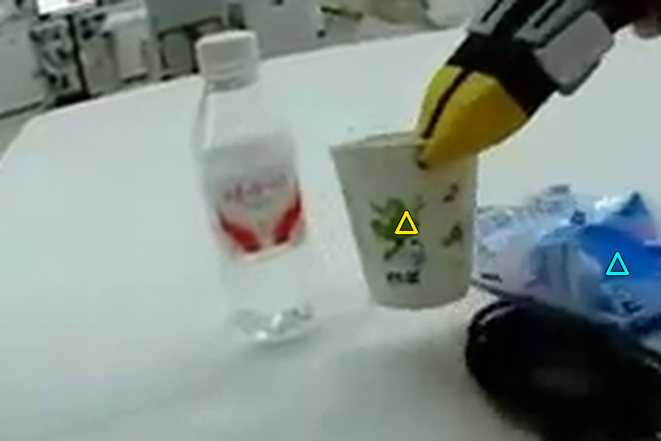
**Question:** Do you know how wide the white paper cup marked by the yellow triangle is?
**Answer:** In reality, the white paper cup marked by the yellow triangle is 0.061 m wide.

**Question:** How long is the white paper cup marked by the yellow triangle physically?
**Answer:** The true length of the white paper cup marked by the yellow triangle, not its pixel size, is 0.090 m.

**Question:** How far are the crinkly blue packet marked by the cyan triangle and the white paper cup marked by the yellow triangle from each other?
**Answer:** The segment joining the crinkly blue packet marked by the cyan triangle and the white paper cup marked by the yellow triangle has a length of 0.139 m.

